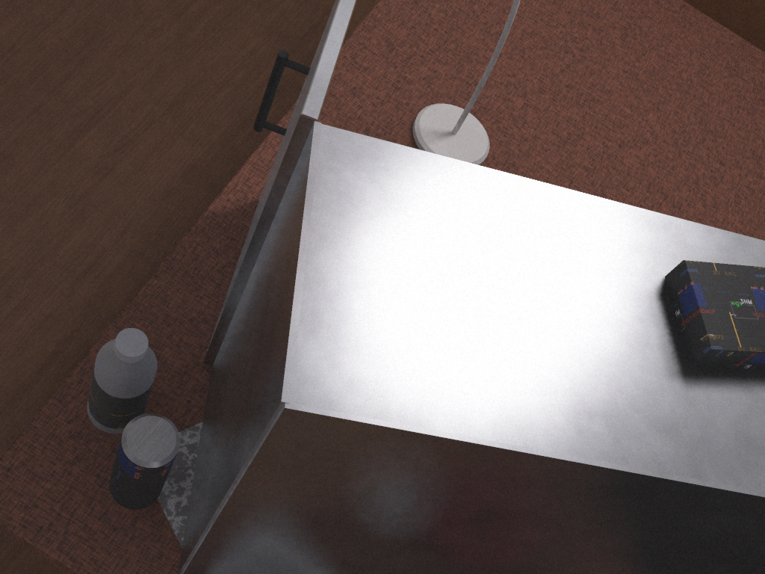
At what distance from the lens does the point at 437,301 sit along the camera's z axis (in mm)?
672

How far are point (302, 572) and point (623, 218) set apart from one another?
0.445 m

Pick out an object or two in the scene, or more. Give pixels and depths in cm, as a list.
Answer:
- can (143, 460): 86.4 cm

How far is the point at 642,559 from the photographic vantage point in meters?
0.819

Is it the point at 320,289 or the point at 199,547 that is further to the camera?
the point at 199,547

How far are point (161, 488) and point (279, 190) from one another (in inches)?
13.75

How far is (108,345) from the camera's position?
918 mm

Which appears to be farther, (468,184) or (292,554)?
(292,554)

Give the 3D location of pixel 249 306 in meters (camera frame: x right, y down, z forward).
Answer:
(-0.120, 0.017, 0.862)

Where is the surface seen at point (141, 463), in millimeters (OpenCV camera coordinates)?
(-218, 159, 864)

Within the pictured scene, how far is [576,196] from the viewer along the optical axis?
2.520ft

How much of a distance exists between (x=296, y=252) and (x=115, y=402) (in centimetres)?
36.5

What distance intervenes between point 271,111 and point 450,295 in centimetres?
174.8

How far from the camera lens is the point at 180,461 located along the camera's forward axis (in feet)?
3.323

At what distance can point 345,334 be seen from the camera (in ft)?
2.082

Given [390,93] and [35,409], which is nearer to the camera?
[390,93]

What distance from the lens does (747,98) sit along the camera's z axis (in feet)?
5.426

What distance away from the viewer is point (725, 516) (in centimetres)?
71.7
